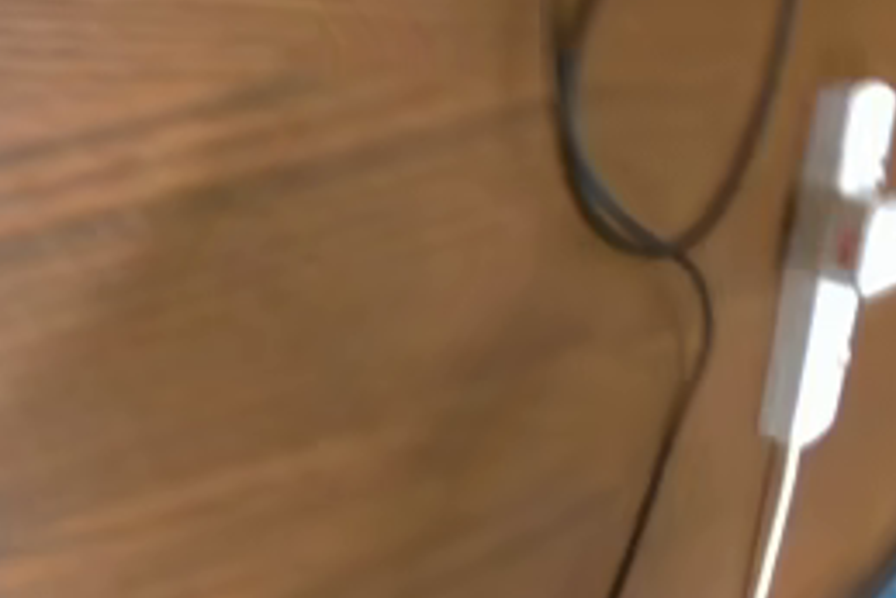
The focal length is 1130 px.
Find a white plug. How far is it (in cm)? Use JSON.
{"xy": [859, 226], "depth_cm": 58.1}
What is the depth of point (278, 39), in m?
0.322
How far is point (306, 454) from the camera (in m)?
0.373
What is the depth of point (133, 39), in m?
0.287
